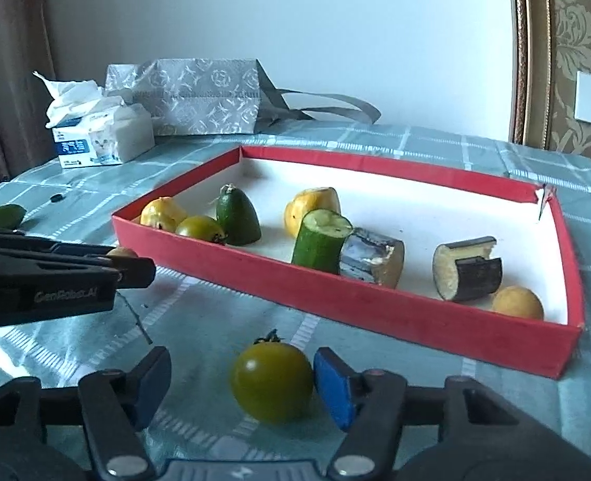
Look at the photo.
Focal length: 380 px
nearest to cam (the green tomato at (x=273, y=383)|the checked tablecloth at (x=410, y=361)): The green tomato
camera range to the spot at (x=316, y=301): 21 centimetres
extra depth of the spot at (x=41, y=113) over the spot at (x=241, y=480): 89 centimetres
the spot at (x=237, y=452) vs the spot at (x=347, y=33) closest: The spot at (x=237, y=452)
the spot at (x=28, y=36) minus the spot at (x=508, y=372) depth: 69 centimetres
